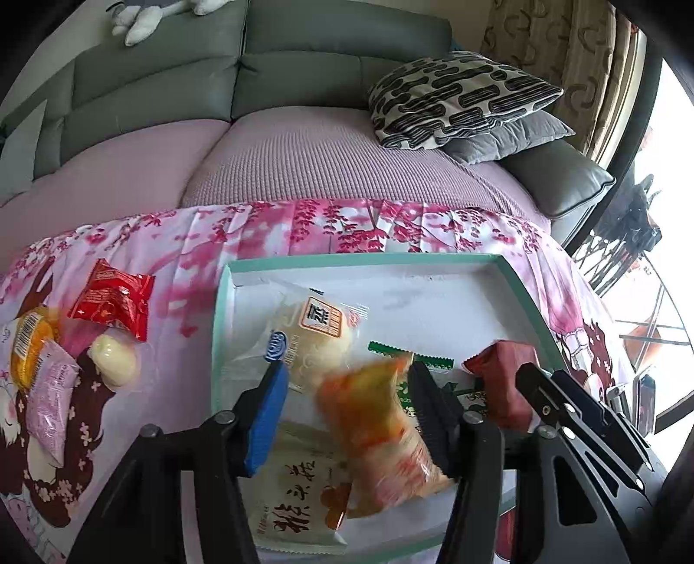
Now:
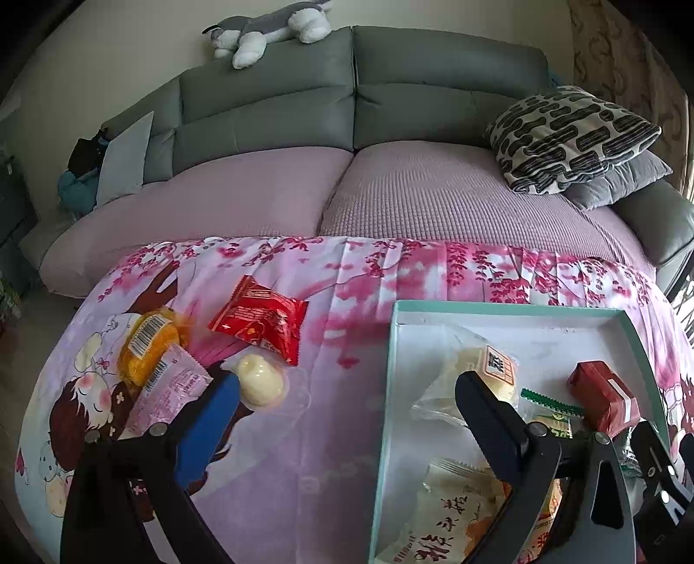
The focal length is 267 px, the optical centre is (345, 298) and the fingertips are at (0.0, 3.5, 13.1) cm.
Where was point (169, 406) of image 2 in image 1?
[49, 400]
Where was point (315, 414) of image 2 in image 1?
[162, 388]
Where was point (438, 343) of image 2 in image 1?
[272, 301]
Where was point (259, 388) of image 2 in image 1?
[111, 368]
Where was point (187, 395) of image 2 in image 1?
[61, 386]
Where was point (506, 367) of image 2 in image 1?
[332, 318]
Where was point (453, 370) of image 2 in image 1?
[269, 326]
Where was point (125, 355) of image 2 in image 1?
[14, 360]
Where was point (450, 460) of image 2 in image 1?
[290, 423]
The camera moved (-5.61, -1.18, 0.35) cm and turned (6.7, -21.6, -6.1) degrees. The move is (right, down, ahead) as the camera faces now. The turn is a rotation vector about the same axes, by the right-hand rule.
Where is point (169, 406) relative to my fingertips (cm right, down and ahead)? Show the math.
Match in image 1: (49, 400)
Lens distortion: too large to triangulate
Estimated depth ≈ 16.7 cm
Right of the camera ≈ -14.2 cm
Down from the camera ≈ 8.6 cm
From the fingertips = (right, down, depth) − fingertips = (-14.2, 8.6, 16.7) − (0.0, 3.5, 13.1) = (-14.2, 5.1, 3.6) cm
Between the fingers? no
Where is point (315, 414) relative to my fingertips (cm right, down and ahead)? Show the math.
Match in image 1: (162, 388)
Lens distortion: too large to triangulate
Estimated depth ≈ 19.0 cm
Right of the camera ≈ -2.4 cm
Down from the camera ≈ 8.9 cm
From the fingertips = (right, down, depth) − fingertips = (-2.4, 8.9, 19.0) − (0.0, 3.5, 13.1) = (-2.4, 5.4, 5.9) cm
Between the fingers? no
